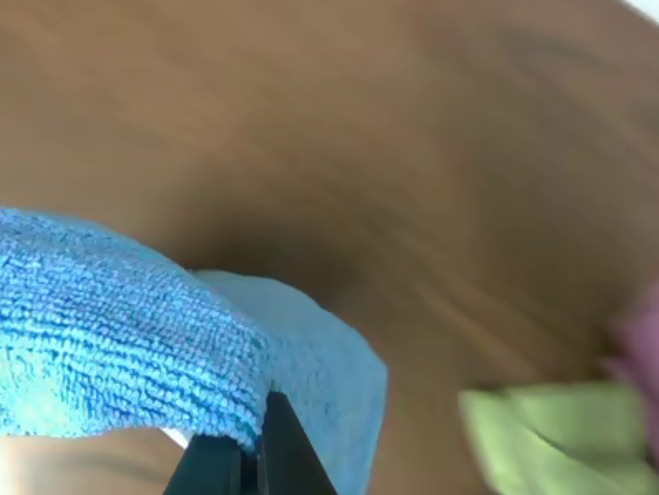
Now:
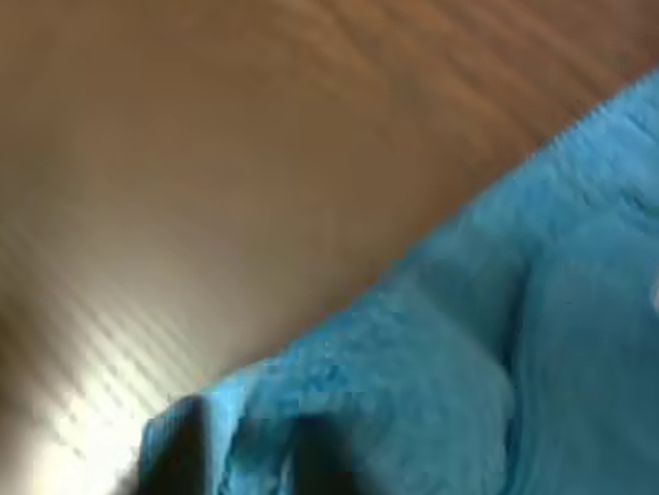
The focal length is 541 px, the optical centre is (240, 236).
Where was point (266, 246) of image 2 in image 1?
[45, 182]
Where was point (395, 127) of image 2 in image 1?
[116, 120]
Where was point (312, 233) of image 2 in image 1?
[72, 175]
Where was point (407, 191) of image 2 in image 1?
[122, 153]
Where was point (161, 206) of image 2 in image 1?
out of view
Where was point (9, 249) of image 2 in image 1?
out of view
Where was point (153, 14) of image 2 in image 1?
out of view
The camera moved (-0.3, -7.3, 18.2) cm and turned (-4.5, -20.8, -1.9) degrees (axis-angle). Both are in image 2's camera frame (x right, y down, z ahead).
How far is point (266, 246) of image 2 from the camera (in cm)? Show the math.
Same point in image 1: (45, 182)
Lens distortion: small
With the camera's turn undone = (45, 182) rotated by (4.5, 20.8, 1.9) degrees = (251, 140)
Disparity in y = 140 - 246 = -106 px
Pixels from centre = 140 - 236 = -96 px
Depth = (focal length * move down - pixels from centre * move ahead) / disparity = (541 * (-7.3) - (-96) * 18.2) / (-106) = (-3949.3 - (-1747.2)) / (-106) = -2202.1 / (-106) = 20.8 cm
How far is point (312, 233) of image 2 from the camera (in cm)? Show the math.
Same point in image 1: (72, 175)
Lens distortion: small
With the camera's turn undone = (72, 175) rotated by (4.5, 20.8, 1.9) degrees = (276, 132)
Disparity in y = 132 - 233 = -101 px
Pixels from centre = 132 - 236 = -104 px
Depth = (focal length * move down - pixels from centre * move ahead) / disparity = (541 * (-7.3) - (-104) * 18.2) / (-101) = (-3949.3 - (-1892.8)) / (-101) = -2056.5 / (-101) = 20.4 cm
